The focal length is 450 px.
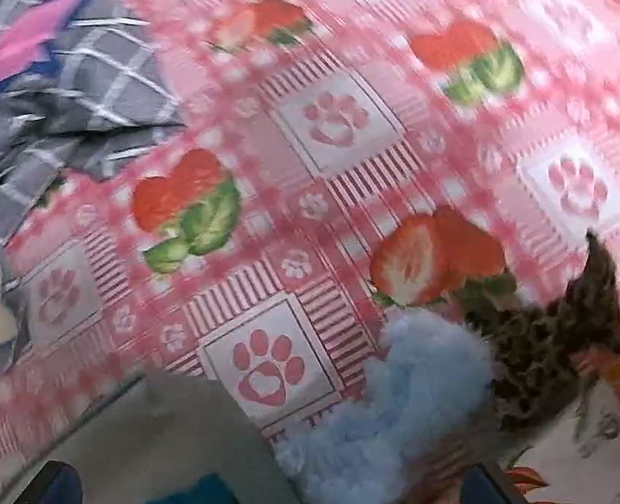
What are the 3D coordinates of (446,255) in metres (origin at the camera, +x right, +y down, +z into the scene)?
(0.084, 0.000, 0.271)

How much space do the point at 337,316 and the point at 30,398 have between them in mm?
242

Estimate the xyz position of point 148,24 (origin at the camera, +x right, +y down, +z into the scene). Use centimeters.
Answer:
(-14.9, -23.1, 38.6)

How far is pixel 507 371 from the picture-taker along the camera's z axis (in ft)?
0.650

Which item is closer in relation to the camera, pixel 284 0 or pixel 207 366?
pixel 207 366

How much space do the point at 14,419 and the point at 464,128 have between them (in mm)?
402

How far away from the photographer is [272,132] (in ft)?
1.040

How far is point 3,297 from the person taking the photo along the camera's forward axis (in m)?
0.306

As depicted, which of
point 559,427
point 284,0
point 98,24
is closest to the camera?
point 559,427

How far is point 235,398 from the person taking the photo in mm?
265

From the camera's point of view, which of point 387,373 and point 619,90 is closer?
point 387,373

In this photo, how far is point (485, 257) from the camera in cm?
26.7

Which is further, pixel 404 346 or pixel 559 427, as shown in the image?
pixel 404 346

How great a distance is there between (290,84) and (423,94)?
0.098m

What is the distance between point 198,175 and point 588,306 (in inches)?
10.24

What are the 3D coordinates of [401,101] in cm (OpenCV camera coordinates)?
(6.6, -11.0, 31.0)

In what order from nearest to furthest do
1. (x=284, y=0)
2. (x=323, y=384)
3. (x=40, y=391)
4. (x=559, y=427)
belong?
1. (x=559, y=427)
2. (x=323, y=384)
3. (x=40, y=391)
4. (x=284, y=0)

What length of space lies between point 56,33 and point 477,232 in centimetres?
37.3

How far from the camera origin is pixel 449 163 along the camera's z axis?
291 millimetres

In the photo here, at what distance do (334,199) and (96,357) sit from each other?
0.197 m

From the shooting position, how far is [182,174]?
319 mm

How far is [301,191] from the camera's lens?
0.300m

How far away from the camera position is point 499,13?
0.326 m
